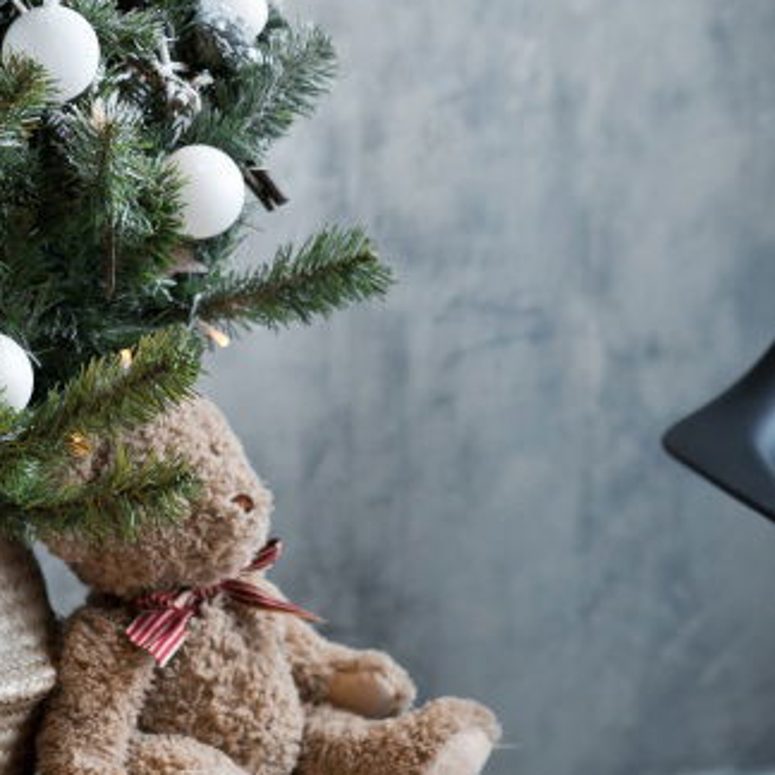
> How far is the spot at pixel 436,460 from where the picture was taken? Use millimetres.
The camera is separated from the spot at pixel 436,460 by 3067 millimetres.
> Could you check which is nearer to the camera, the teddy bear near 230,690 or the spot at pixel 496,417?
Comparing the teddy bear near 230,690 with the spot at pixel 496,417, the nearer to the camera is the teddy bear near 230,690.
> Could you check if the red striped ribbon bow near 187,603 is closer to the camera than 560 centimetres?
Yep.
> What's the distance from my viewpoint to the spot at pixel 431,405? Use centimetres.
From the viewpoint of this photo, the spot at pixel 431,405 is 306.5 centimetres away.
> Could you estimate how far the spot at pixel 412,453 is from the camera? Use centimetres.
The spot at pixel 412,453 sits 305.2 centimetres from the camera.
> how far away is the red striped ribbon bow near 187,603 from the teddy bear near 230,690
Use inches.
The distance from the teddy bear near 230,690 to the red striped ribbon bow near 187,603 is 2.4 inches.
